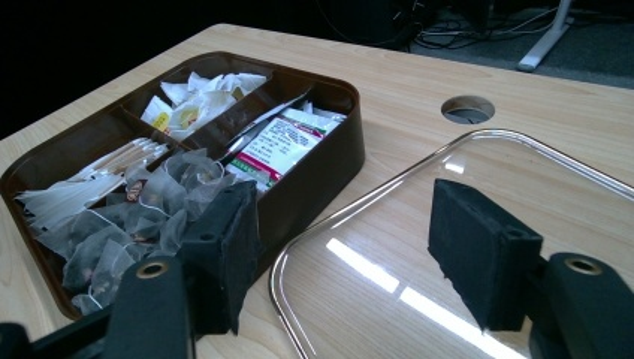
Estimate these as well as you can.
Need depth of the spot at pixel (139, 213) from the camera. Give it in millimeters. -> 226 mm
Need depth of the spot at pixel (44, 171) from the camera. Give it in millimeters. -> 319 mm
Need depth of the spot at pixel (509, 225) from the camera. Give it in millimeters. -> 71 mm
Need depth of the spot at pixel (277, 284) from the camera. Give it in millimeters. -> 233 mm
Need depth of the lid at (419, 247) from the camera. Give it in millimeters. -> 231 mm
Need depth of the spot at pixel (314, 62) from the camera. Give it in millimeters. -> 463 mm
